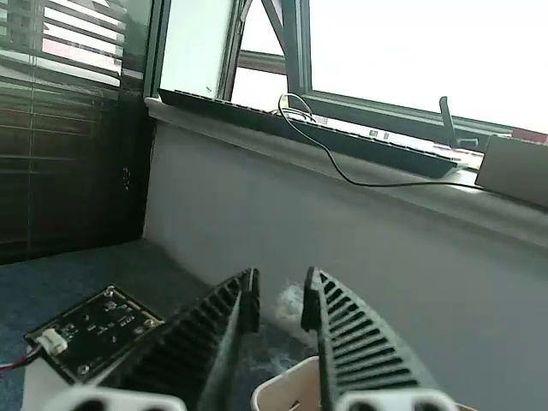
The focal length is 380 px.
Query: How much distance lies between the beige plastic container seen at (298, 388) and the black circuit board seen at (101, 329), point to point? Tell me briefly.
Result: I get 5.9 in.
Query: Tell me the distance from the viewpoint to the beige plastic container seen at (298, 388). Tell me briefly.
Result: Estimated at 10.0 in.
